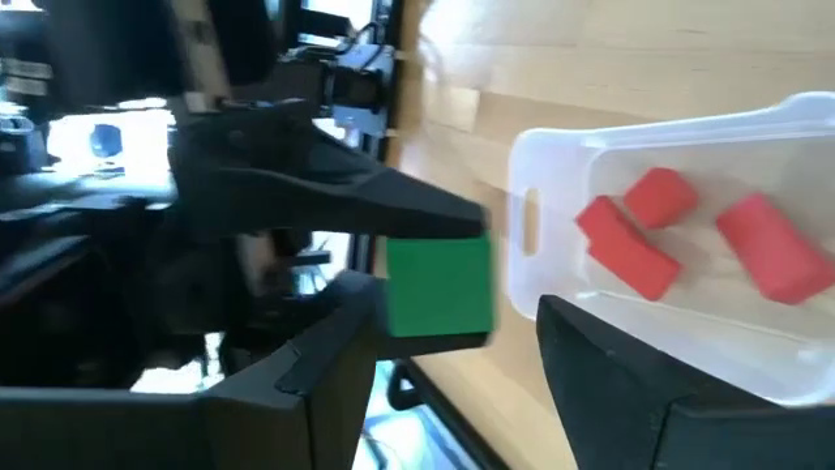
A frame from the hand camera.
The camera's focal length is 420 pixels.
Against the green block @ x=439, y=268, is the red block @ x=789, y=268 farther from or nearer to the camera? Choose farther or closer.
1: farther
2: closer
1: farther
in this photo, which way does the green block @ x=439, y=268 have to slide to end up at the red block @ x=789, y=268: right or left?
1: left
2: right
2: right
